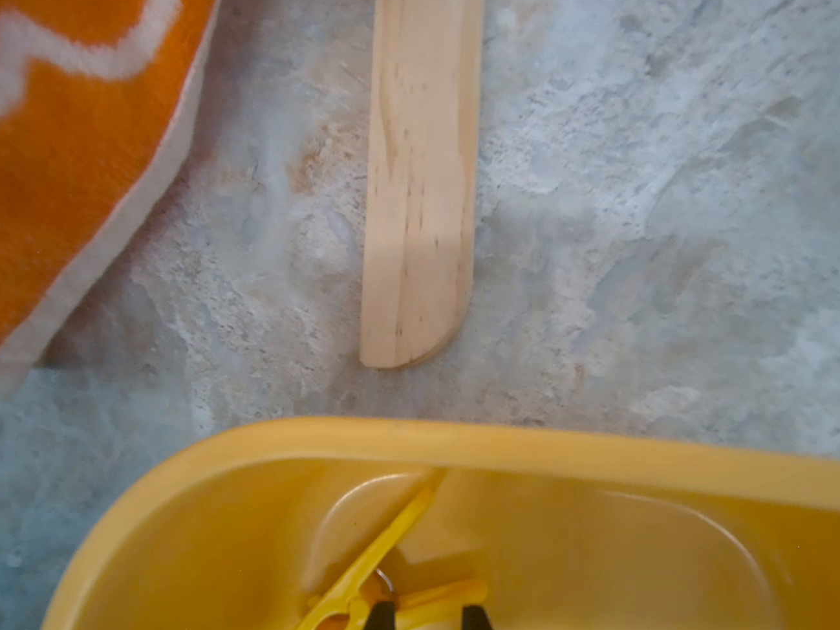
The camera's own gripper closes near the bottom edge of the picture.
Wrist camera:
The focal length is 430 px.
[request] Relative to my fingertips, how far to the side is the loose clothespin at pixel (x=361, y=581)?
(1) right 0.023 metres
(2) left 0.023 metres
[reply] 2
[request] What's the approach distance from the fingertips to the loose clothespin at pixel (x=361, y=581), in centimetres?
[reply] 1.9 centimetres
